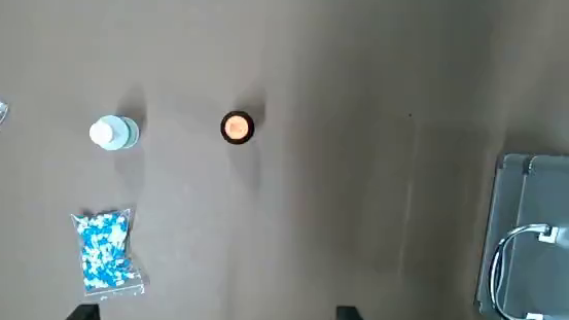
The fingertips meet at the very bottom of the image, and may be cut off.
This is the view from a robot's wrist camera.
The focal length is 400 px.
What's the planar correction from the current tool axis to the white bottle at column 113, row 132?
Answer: To line the gripper up with the white bottle at column 113, row 132 in its own frame, it should move 16.2 cm to the left and 7.0 cm up.
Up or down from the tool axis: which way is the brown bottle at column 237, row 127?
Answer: In gripper coordinates, pointing straight at the brown bottle at column 237, row 127 requires the gripper to move up.
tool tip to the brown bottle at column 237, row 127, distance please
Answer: Distance from the fingertips to the brown bottle at column 237, row 127: 36.1 cm.
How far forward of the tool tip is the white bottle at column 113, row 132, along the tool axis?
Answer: In the pointing direction, the distance still to close between the jaws and the white bottle at column 113, row 132 is 36.4 cm.
